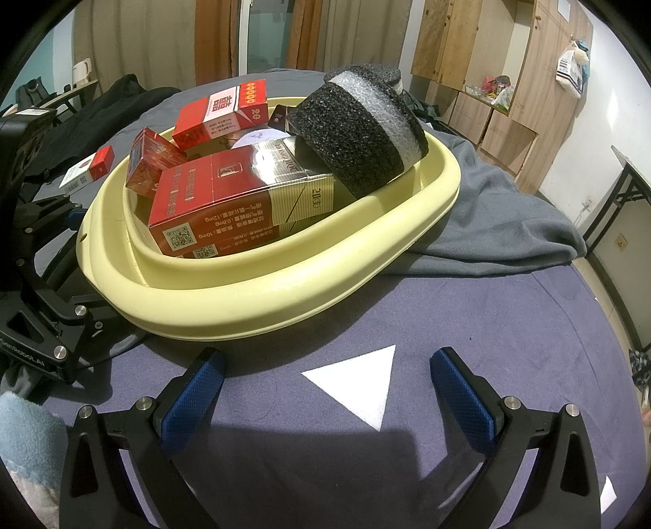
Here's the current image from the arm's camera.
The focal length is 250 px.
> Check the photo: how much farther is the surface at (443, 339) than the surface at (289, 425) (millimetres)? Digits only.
37
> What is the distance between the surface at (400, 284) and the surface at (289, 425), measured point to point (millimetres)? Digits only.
113
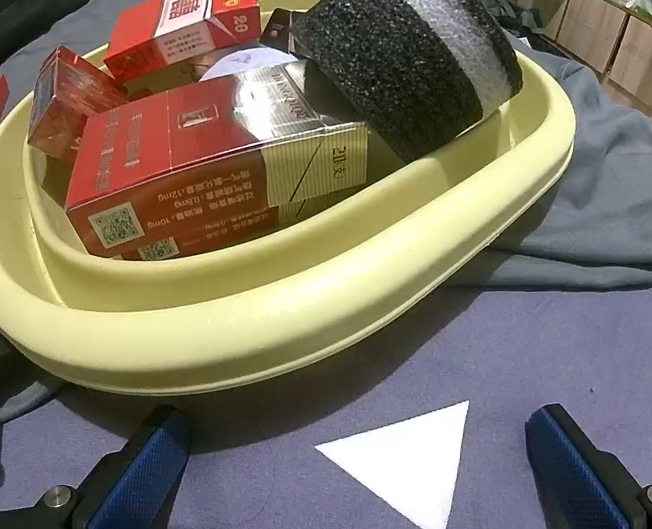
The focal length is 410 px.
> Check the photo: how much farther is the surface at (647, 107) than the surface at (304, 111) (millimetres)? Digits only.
1073
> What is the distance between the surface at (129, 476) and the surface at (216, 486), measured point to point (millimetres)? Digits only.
32
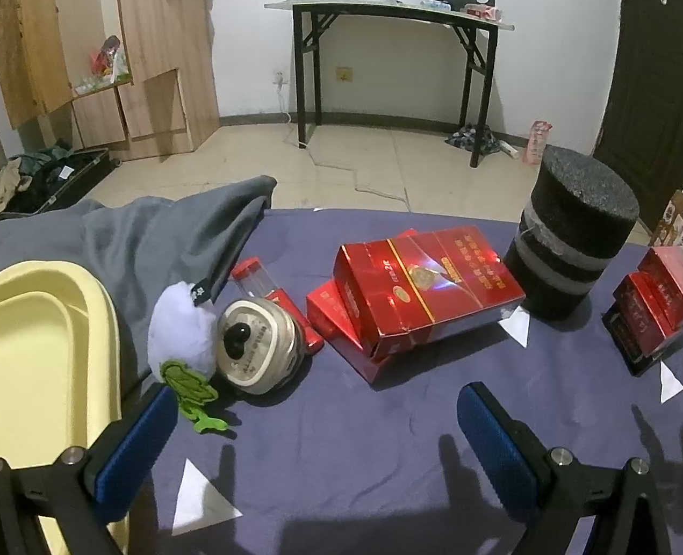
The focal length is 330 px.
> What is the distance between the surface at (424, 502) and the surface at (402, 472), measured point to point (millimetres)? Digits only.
19
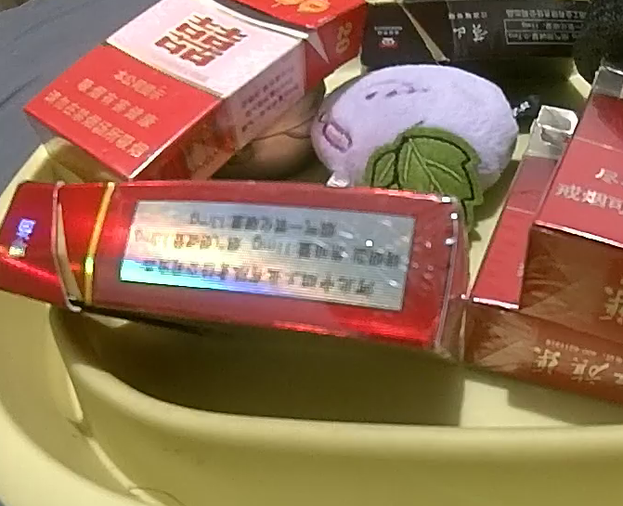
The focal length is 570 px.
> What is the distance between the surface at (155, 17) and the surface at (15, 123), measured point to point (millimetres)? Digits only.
217
